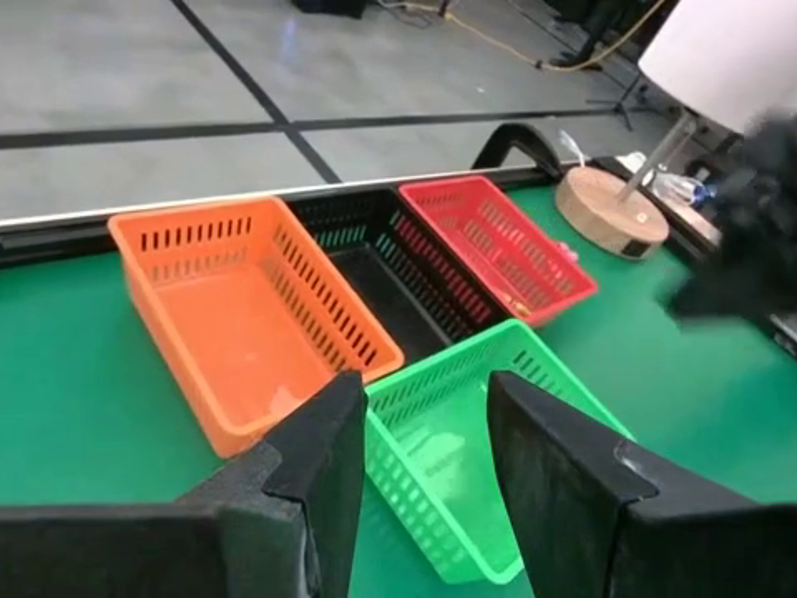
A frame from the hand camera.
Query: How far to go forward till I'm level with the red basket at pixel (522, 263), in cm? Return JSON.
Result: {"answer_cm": 37.6}
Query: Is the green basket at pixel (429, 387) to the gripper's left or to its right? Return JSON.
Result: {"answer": "right"}
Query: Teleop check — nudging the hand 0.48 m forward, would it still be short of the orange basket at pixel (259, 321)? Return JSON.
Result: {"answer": false}
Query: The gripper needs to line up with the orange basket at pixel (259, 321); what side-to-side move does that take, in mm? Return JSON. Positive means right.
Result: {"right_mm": -88}
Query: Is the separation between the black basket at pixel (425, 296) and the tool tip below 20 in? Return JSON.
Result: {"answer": true}
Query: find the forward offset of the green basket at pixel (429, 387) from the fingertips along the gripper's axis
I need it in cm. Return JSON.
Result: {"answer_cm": 20.3}
